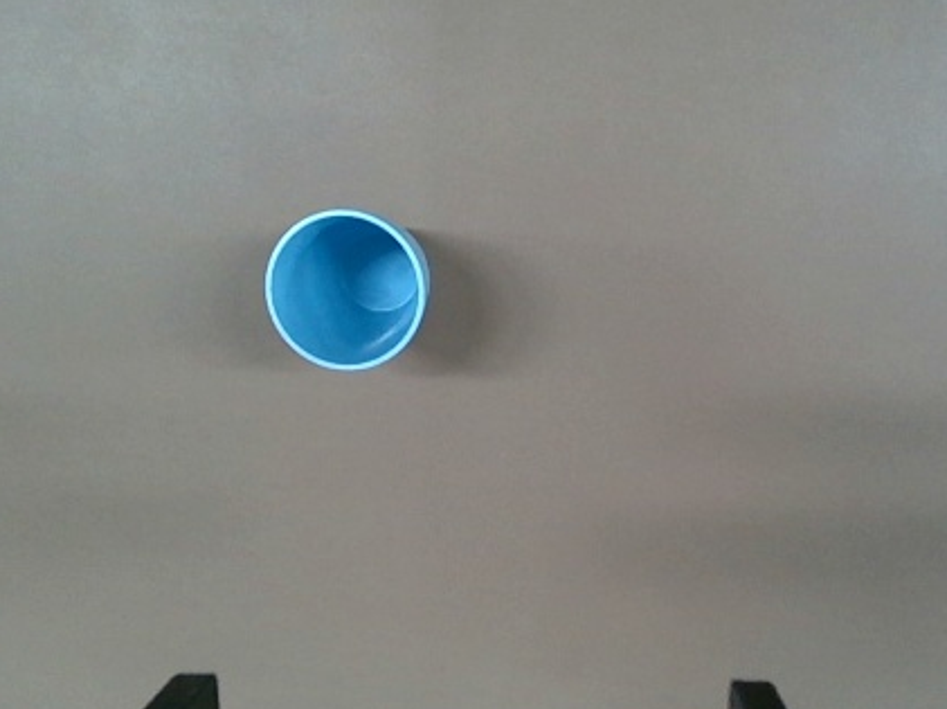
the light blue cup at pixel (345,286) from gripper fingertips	39.1 cm
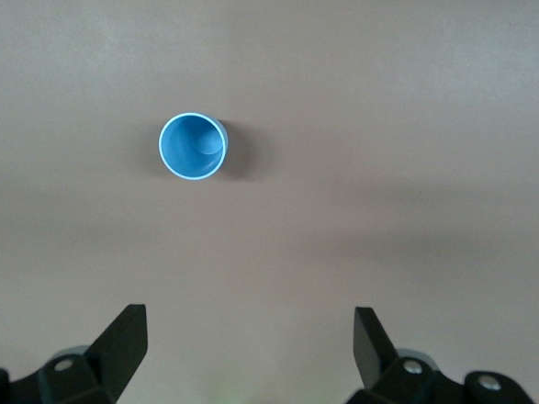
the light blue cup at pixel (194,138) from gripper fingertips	38.4 cm
